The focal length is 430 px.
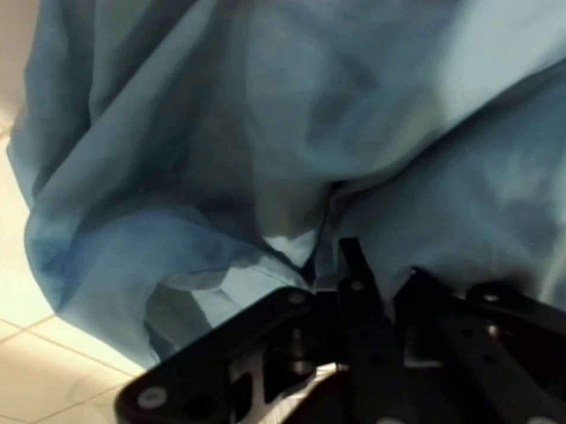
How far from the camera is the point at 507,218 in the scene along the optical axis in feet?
0.41

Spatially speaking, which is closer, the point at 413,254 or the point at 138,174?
the point at 413,254

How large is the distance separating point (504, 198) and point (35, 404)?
1.290ft

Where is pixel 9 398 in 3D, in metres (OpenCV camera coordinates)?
(-0.217, 0.149, 0.345)

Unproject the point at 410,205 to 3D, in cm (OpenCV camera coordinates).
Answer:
(4.0, -0.2, 13.4)

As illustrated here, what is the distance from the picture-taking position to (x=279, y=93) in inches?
5.33

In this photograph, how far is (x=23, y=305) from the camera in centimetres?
26.7

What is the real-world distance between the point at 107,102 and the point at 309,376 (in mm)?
113

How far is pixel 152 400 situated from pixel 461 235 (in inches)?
3.62

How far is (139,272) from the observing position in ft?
0.47

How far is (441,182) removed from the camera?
13.0 cm

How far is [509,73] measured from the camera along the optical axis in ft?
0.40

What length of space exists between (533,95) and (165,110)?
115 millimetres

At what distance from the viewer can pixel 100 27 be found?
144mm

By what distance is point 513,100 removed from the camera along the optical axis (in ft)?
0.42

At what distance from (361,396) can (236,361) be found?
31 mm

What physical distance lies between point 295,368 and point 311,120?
0.246ft

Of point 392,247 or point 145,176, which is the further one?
point 145,176

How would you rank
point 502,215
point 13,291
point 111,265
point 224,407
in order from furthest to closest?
point 13,291 > point 111,265 > point 502,215 > point 224,407

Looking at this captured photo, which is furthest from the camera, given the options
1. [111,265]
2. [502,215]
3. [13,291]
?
[13,291]

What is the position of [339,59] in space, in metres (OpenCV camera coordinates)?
(0.017, -0.046, 0.131)

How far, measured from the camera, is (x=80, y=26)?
15.1 cm

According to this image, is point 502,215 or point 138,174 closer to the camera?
point 502,215
